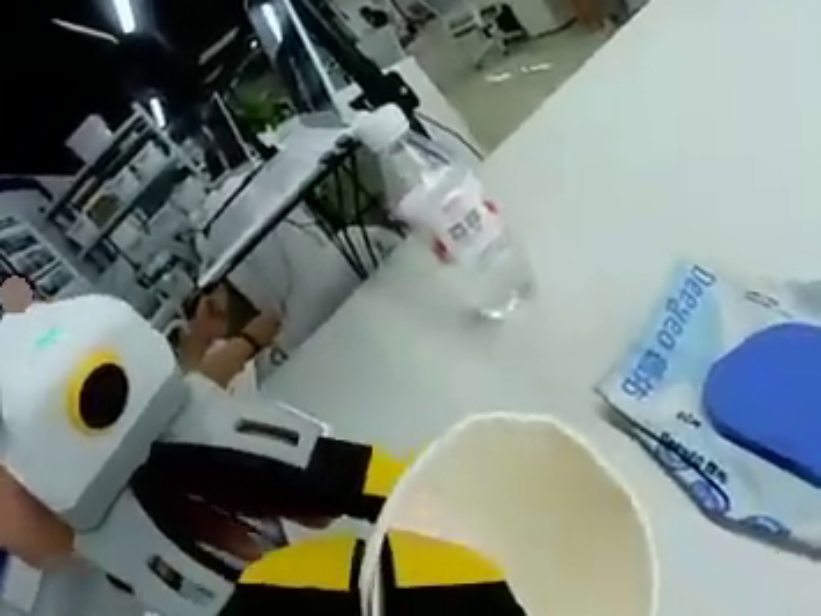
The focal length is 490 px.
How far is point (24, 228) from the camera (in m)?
3.560
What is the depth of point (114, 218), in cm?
428.5
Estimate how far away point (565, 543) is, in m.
0.112
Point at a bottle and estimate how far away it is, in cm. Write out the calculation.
Position in the image: (435, 195)
Opposite edges: (414, 232), (477, 181)
Span in pixels = sqrt((477 - 414)^2 + (232 - 181)^2) = 81 px
Physical span: about 5.5 cm
Distance = focal length * physical span / span in pixels = 490 * 5.5 / 81 = 33.3 cm
